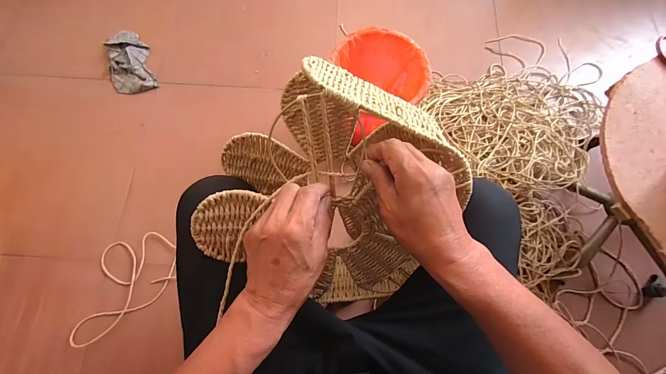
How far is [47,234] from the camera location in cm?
85.3

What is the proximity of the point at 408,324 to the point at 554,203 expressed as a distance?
71.3 centimetres

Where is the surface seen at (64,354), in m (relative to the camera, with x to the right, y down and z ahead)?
(-0.680, 0.426, 0.759)

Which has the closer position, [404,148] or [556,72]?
[404,148]

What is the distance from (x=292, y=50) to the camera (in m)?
1.067

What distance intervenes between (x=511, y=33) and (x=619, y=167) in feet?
2.439

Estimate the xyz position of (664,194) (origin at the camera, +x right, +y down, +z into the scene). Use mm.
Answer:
(560, 12, 504)

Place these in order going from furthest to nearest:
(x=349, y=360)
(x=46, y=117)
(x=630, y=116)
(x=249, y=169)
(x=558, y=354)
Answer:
1. (x=46, y=117)
2. (x=630, y=116)
3. (x=249, y=169)
4. (x=349, y=360)
5. (x=558, y=354)

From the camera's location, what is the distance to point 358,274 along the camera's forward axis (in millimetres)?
462

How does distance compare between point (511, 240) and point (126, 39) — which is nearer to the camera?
point (511, 240)

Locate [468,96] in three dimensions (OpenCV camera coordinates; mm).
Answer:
(433, -290, 955)

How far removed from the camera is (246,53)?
105.0 cm

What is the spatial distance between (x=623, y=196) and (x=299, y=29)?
1034 mm

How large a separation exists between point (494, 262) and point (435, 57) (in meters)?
0.956

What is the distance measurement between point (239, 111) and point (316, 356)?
82.0cm

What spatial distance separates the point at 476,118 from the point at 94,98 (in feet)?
4.052

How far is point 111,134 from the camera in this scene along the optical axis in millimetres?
957

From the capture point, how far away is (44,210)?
880 mm

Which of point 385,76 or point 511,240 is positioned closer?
point 511,240

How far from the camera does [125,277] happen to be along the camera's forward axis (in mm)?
833

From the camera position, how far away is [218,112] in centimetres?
98.3

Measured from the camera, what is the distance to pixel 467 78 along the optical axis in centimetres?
102.9

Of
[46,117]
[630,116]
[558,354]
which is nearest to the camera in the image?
[558,354]
